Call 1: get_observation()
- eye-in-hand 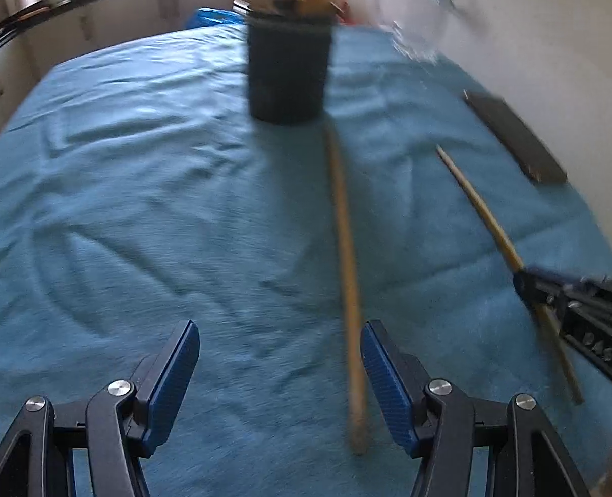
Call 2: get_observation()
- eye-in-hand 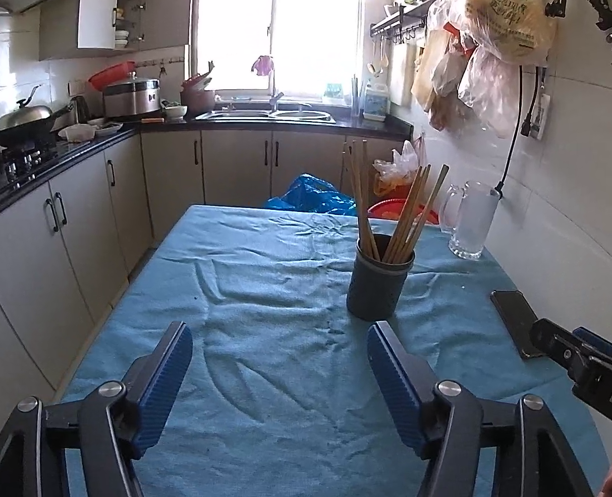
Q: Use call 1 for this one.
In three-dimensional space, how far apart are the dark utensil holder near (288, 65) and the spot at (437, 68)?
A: 320 mm
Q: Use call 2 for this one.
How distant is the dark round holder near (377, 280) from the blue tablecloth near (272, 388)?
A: 186 mm
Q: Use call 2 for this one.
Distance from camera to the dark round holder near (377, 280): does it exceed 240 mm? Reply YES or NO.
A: YES
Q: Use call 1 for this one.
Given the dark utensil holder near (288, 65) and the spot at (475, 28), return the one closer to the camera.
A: The dark utensil holder near (288, 65)
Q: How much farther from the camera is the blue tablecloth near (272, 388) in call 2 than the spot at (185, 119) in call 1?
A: 72 mm
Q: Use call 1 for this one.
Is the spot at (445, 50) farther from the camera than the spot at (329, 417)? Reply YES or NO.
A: YES
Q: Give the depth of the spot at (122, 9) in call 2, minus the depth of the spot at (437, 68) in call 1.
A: 926 mm
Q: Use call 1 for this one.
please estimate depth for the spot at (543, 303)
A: 158 mm
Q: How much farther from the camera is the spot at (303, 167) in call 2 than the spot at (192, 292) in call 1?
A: 1399 mm
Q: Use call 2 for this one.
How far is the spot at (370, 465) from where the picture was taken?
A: 247 mm
